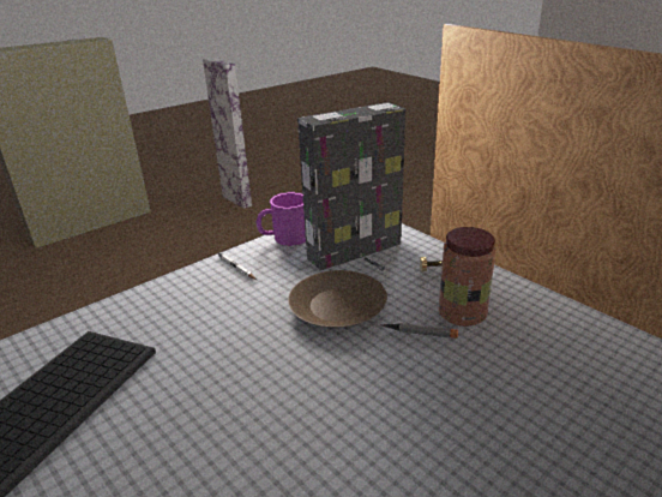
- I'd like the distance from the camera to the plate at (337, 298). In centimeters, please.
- 100.7 cm
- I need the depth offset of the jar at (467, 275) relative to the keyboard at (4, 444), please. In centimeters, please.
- 13.5 cm
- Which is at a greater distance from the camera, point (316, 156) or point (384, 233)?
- point (384, 233)
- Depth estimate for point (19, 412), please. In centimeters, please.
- 78.2 cm
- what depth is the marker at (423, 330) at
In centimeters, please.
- 90.2 cm
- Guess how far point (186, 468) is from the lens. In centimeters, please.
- 70.3 cm
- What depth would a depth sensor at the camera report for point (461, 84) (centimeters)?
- 141.3 cm
